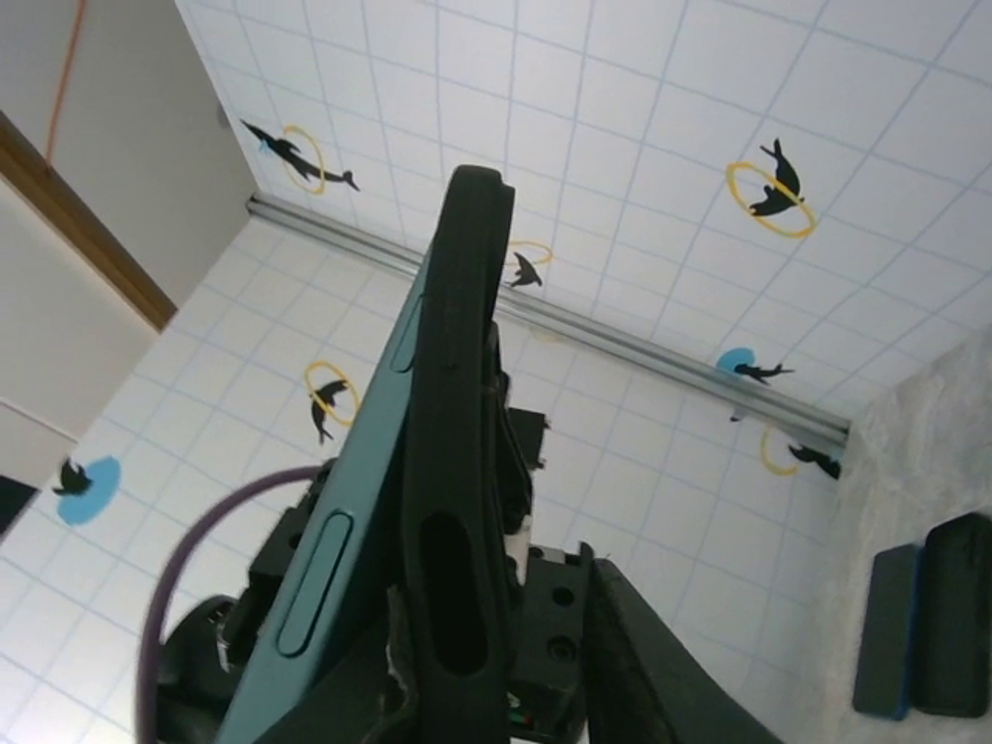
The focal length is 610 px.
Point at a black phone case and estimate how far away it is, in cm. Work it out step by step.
Location: (955, 564)
Opposite edges: (950, 715), (955, 519)
Apparent span = sqrt((955 - 950)^2 + (715 - 519)^2) = 196 px
Real span ≈ 14.8 cm
Depth = focal length * real span / apparent span = 610 * 14.8 / 196 = 46.1 cm
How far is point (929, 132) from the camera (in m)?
0.465
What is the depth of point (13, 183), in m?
1.623
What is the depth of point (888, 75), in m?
0.443
